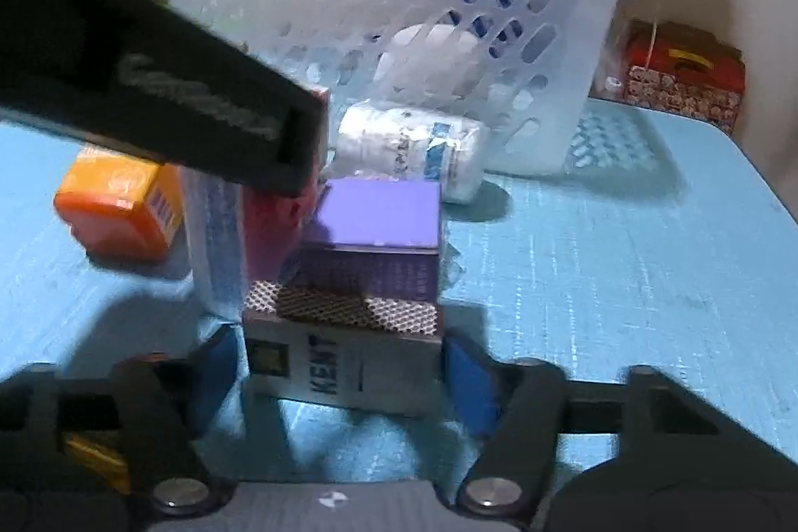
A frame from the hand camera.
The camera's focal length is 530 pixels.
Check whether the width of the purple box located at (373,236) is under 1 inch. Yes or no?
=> No
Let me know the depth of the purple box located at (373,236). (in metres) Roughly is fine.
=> 0.15
